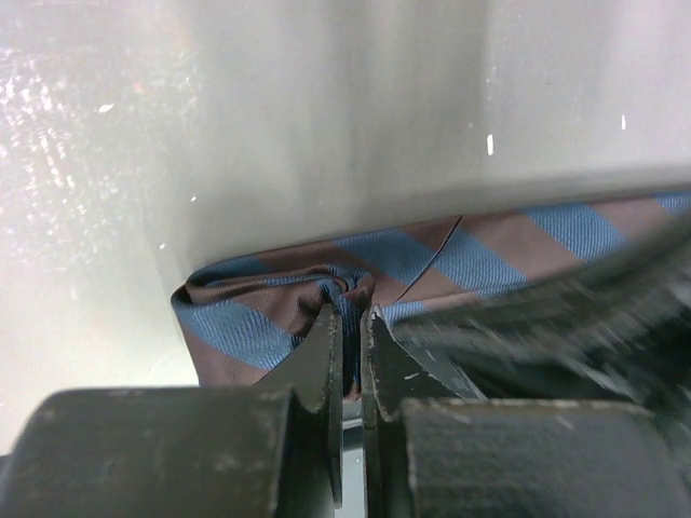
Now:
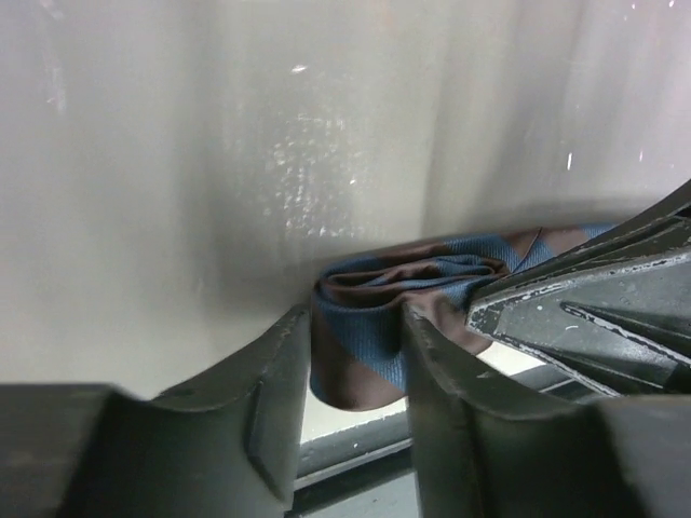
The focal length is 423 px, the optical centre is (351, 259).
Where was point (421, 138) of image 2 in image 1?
[262, 149]
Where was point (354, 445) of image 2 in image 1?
hidden
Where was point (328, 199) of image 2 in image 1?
[172, 216]
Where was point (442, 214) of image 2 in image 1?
[310, 219]
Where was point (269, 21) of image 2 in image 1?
[62, 72]
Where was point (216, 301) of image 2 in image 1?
[91, 305]
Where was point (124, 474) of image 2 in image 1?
on the gripper
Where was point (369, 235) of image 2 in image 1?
[227, 245]
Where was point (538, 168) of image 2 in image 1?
[440, 159]
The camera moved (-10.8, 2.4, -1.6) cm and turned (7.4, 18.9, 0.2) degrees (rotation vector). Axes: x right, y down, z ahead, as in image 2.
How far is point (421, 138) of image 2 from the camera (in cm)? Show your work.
Same point in image 1: (262, 149)
Lens distortion: small
Without the rotation = (262, 149) rotated by (-7.4, -18.9, -0.2) degrees = (103, 196)
Parallax in x = 103 - 421 = -318 px
Pixels from centre = 103 - 351 = -248 px
Depth = (focal length × move right - pixels from centre × move ahead) / parallax = (423 × (-10.8) - (-248) × (-1.6)) / (-318) = (-4568.4 - 396.8) / (-318) = -4965.2 / (-318) = 15.6 cm
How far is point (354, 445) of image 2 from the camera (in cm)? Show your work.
Same point in image 1: hidden, so can't triangulate
Depth by eye ≈ 20.5 cm
